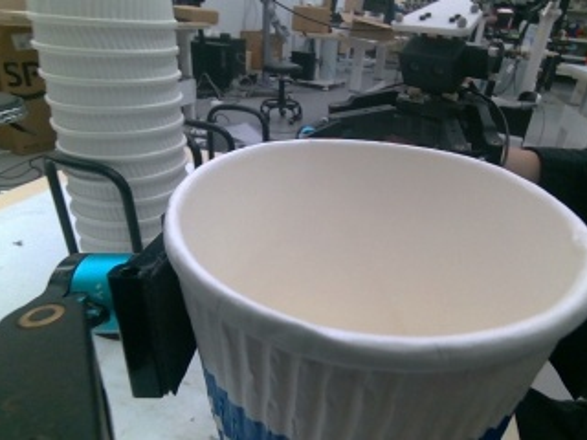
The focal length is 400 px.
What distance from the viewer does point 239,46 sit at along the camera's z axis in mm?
4158

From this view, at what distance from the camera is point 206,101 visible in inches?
141.62

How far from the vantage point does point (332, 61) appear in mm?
4766

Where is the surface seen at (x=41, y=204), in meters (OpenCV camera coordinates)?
(-0.284, -0.018, 0.470)

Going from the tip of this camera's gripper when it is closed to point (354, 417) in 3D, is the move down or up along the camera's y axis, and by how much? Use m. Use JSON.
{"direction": "down", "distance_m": 0.020}

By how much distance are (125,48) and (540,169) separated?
30.1 centimetres

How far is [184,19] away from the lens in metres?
2.39

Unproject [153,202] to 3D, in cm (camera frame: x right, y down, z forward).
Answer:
(-9.0, -1.1, 26.4)

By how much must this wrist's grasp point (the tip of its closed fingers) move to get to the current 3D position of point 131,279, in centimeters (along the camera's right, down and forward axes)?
(-4.6, 0.3, -4.1)

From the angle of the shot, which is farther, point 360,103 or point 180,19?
point 180,19

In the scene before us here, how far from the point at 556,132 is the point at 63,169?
3753 mm

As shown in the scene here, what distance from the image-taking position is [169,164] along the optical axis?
26.6 centimetres

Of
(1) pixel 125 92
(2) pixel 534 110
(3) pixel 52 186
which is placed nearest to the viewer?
(1) pixel 125 92

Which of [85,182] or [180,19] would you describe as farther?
[180,19]

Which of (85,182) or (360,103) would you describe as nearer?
(85,182)

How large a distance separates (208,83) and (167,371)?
405.4 centimetres

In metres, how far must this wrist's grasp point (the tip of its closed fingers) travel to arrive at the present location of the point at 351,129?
0.19

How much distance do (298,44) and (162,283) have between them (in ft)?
16.48

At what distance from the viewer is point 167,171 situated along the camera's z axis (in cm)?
26.6

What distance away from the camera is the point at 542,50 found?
2.51m

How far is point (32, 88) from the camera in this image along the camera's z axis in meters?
2.25

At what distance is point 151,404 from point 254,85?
14.127ft

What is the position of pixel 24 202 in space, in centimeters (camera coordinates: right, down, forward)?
(-30.3, -2.0, 47.1)

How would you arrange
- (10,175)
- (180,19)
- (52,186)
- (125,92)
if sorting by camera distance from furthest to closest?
(180,19)
(10,175)
(52,186)
(125,92)

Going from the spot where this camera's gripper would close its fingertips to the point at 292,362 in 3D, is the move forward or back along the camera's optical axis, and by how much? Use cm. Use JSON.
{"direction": "back", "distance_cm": 6.1}

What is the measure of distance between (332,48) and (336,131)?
4880 millimetres

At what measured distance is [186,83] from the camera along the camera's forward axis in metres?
2.60
